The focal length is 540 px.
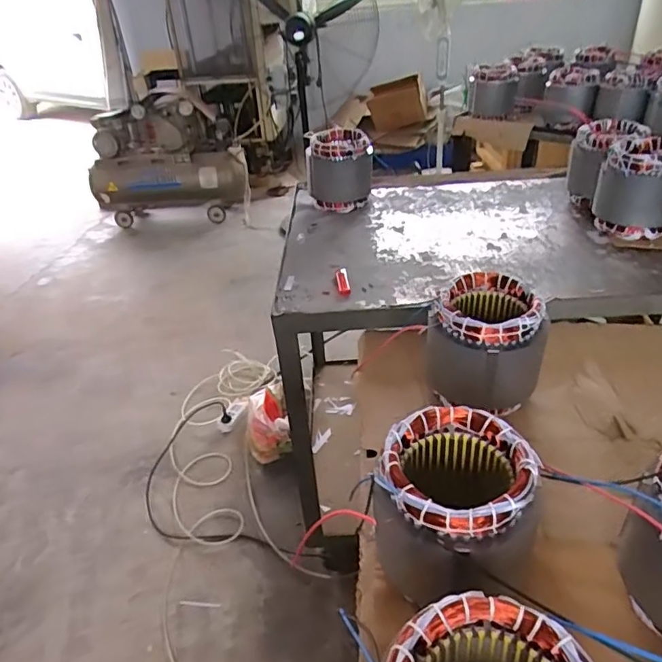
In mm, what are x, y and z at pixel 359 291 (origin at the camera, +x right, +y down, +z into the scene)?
(55, -74, 1018)

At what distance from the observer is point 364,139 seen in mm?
1320

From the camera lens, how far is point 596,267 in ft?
3.398

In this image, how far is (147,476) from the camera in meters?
1.795

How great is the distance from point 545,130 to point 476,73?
0.342 m

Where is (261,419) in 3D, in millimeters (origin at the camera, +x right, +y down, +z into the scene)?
(-240, 303, 1842)

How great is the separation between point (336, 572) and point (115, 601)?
0.607 metres

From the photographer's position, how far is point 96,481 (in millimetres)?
1857

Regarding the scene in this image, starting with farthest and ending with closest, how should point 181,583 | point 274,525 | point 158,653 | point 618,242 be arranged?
point 274,525
point 181,583
point 158,653
point 618,242

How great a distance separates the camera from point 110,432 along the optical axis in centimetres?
201.7

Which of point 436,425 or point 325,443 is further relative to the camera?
point 325,443

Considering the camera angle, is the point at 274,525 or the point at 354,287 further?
the point at 274,525

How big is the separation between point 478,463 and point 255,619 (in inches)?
41.60

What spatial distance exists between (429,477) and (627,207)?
83.0 centimetres

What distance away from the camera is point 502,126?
1.999 metres

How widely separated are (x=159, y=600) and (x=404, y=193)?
128.0cm

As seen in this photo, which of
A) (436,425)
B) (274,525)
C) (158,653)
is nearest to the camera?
(436,425)

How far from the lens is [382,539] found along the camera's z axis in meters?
0.606

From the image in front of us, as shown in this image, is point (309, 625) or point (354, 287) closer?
point (354, 287)

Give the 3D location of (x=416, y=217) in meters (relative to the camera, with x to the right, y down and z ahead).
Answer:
(0.211, -0.281, 1.324)

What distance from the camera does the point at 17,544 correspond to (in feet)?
5.463

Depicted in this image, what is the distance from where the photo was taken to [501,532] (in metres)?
0.464

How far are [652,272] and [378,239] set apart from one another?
545mm
